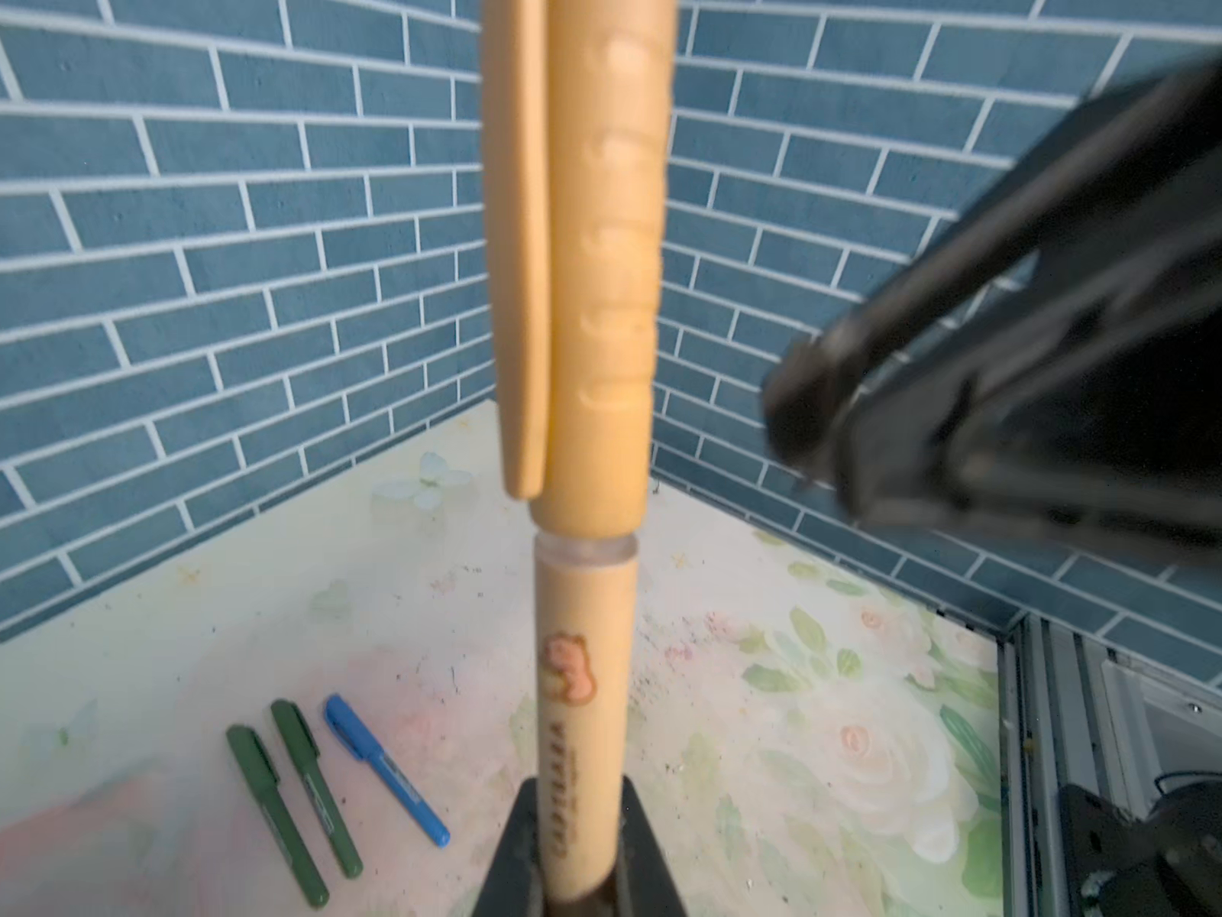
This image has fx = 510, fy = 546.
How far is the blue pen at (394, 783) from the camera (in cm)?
37.4
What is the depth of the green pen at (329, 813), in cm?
36.1
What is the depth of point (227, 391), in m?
0.487
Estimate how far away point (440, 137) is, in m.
0.568
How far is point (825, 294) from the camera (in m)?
0.554
